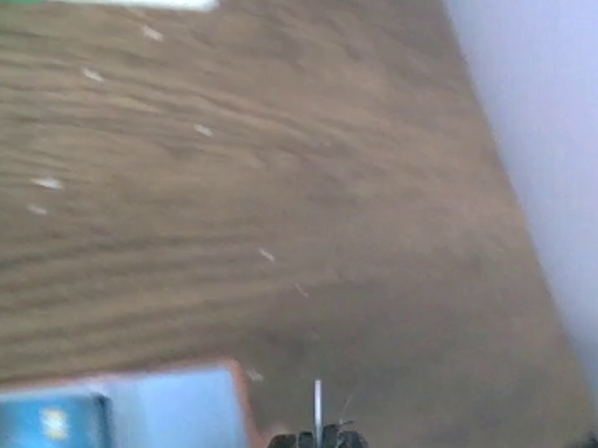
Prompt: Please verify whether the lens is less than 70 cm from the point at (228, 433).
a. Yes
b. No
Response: a

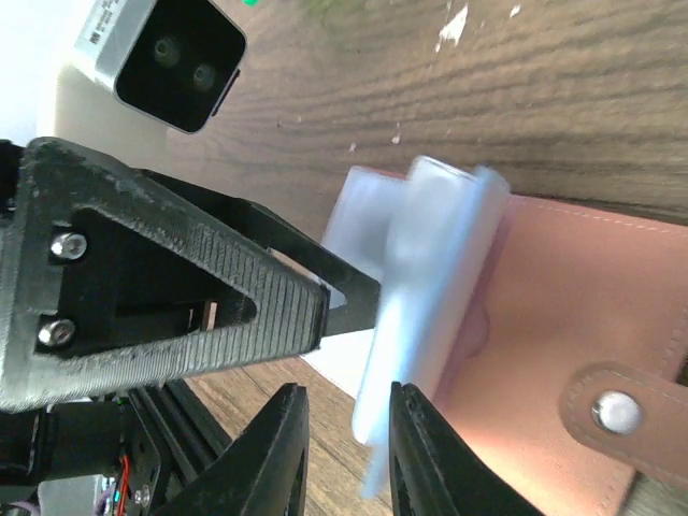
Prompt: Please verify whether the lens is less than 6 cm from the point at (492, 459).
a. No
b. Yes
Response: a

